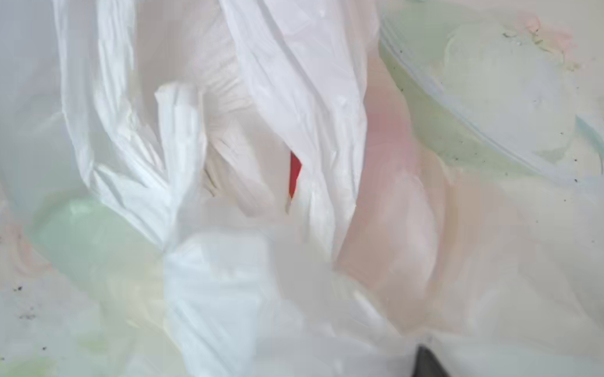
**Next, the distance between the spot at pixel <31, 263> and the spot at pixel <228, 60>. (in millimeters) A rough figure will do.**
Approximately 201 mm.

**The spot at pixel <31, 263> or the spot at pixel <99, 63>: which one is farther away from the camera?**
The spot at pixel <31, 263>.

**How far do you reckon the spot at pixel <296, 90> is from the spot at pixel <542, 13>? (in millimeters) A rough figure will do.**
Approximately 408 mm.

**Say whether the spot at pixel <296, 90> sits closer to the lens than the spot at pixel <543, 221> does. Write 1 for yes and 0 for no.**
1

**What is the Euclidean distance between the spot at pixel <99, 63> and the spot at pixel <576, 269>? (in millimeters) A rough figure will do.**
Approximately 314 mm.

